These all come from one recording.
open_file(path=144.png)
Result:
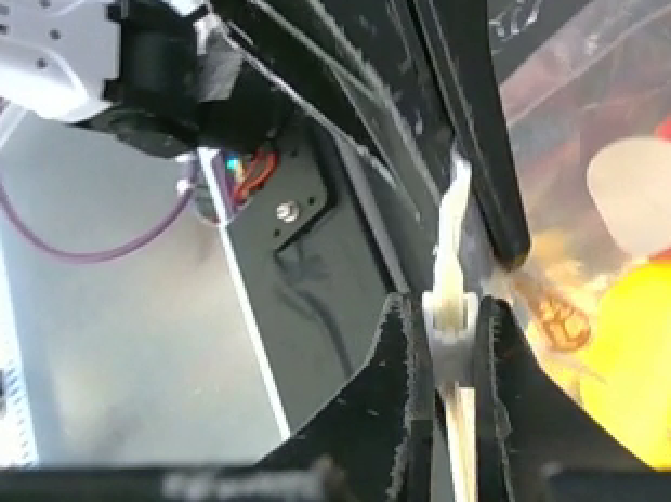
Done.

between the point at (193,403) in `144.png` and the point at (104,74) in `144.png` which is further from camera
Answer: the point at (193,403) in `144.png`
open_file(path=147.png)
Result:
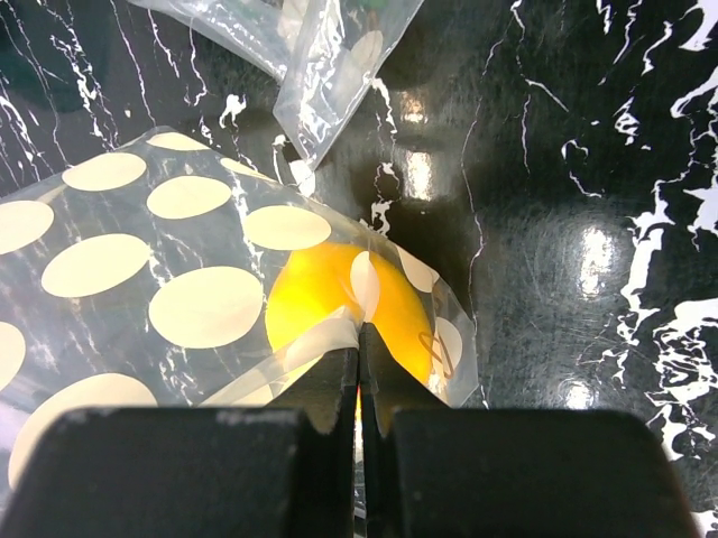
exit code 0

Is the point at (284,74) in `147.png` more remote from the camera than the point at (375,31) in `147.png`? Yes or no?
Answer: yes
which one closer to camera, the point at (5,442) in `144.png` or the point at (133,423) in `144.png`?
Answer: the point at (133,423) in `144.png`
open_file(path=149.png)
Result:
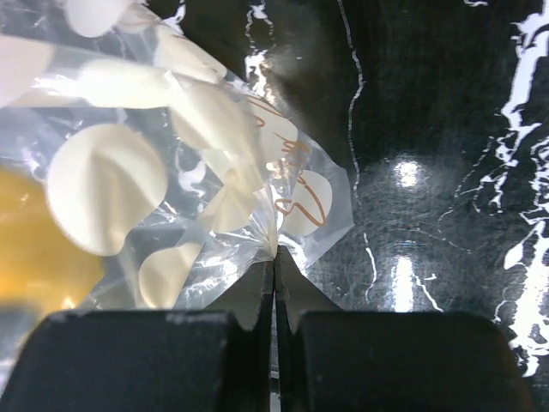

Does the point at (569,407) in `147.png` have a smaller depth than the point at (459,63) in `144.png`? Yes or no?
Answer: no
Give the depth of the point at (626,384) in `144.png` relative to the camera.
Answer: 18 centimetres
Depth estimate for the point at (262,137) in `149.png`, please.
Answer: 16 centimetres
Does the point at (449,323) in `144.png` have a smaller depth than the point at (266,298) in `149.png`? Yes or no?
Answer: no
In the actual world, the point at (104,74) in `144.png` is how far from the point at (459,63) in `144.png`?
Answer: 41 centimetres
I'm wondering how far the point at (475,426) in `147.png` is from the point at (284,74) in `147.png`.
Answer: 19 centimetres
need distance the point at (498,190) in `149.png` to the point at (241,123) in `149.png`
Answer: 12 centimetres
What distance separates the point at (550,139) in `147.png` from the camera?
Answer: 15 centimetres
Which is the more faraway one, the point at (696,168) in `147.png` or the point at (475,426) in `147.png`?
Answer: the point at (696,168) in `147.png`
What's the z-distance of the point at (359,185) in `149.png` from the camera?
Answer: 17 centimetres
